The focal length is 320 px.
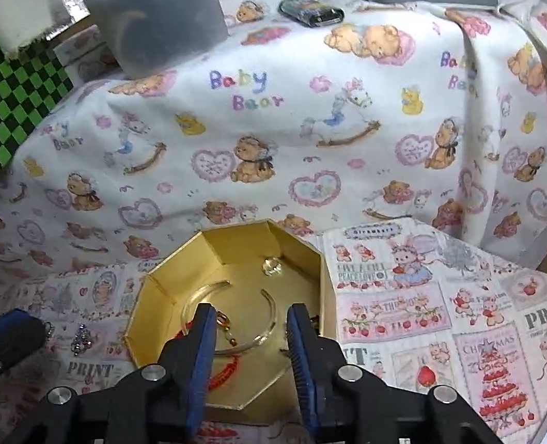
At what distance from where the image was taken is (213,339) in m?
0.100

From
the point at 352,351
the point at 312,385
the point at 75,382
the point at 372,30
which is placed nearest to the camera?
the point at 312,385

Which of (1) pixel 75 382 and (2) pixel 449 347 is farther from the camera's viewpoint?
(1) pixel 75 382

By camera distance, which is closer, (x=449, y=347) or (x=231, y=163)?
(x=449, y=347)

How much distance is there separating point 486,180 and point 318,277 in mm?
132

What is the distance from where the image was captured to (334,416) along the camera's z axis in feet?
0.215

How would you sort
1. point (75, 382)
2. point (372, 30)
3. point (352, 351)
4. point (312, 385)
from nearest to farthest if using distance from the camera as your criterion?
point (312, 385) < point (372, 30) < point (352, 351) < point (75, 382)

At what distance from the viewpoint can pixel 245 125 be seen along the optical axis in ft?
0.582

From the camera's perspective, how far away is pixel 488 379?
0.139m

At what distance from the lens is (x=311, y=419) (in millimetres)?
65

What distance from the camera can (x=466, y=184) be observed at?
20.1cm

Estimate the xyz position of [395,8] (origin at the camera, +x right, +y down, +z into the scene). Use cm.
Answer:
(7.3, -12.4, 14.4)

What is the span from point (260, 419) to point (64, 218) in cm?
21.9

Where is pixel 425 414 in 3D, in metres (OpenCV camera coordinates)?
(0.040, 0.048, 0.063)

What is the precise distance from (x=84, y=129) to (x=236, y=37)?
0.114 meters

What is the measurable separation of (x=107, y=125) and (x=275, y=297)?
0.510 feet

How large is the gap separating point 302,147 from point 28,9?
0.232m

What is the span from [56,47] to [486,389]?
437 mm

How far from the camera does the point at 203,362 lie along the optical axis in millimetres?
86

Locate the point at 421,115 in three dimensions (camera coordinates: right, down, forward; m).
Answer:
(0.090, -0.064, 0.169)

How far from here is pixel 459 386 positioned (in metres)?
0.139

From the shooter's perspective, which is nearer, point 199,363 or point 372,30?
point 199,363

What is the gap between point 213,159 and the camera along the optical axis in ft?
0.650
